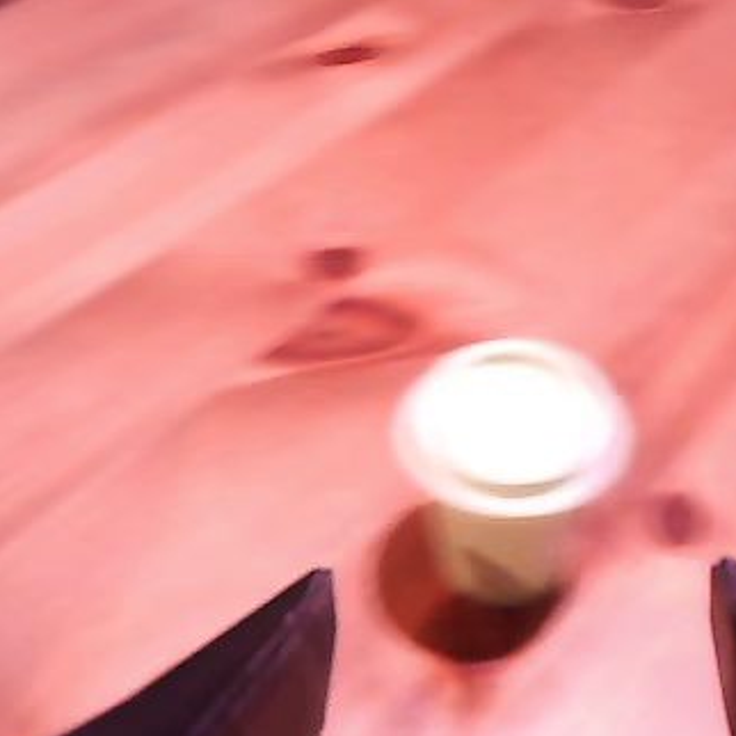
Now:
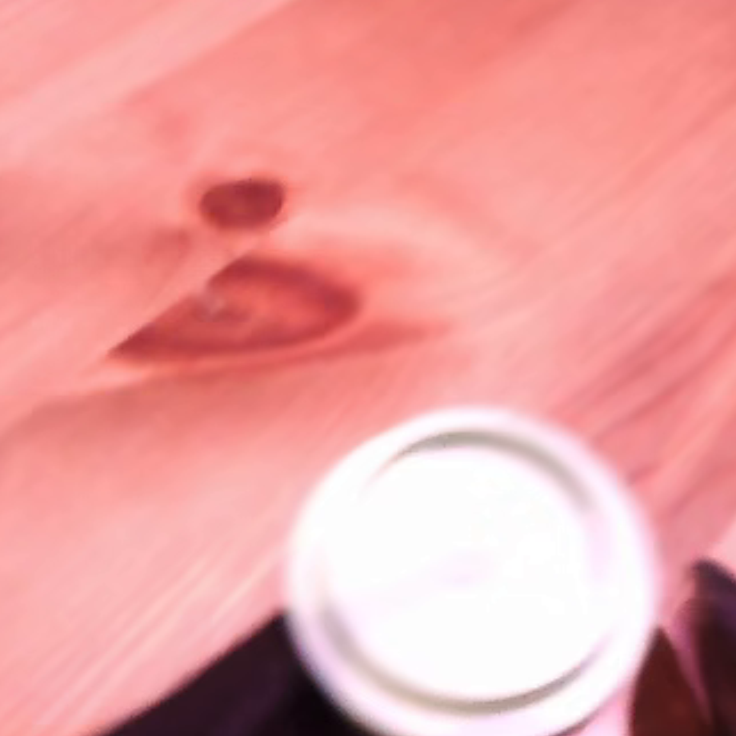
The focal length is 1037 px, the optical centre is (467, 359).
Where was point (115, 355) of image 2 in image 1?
[257, 361]
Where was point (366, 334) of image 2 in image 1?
[426, 342]
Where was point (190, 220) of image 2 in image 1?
[298, 275]
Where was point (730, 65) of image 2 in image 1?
[678, 156]
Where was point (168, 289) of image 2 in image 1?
[287, 319]
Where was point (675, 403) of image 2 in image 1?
[646, 377]
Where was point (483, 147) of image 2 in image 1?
[501, 219]
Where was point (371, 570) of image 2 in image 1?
[456, 425]
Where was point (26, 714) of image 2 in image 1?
[225, 572]
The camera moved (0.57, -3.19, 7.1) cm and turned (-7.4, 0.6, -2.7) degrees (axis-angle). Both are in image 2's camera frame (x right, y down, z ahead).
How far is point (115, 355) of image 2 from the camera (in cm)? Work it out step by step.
In image 1: (257, 361)
Lens distortion: small
Corrected for the turn = (257, 361) rotated by (7.4, -0.6, 2.7) degrees = (247, 216)
Shift in y = 216 - 355 = -139 px
Pixels from centre = 216 - 359 = -143 px
Depth = (focal length * move down - pixels from centre * move ahead) / shift = (1037 * (-3.19) - (-143) * 7.1) / (-139) = (-3308.03 - (-1015.3)) / (-139) = -2292.73 / (-139) = 16.5 cm
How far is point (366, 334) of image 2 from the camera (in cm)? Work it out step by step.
In image 1: (426, 342)
Lens distortion: small
Corrected for the turn = (426, 342) rotated by (7.4, -0.6, 2.7) degrees = (419, 205)
Shift in y = 205 - 334 = -129 px
Pixels from centre = 205 - 359 = -154 px
Depth = (focal length * move down - pixels from centre * move ahead) / shift = (1037 * (-3.19) - (-154) * 7.1) / (-129) = (-3308.03 - (-1093.4)) / (-129) = -2214.63 / (-129) = 17.2 cm
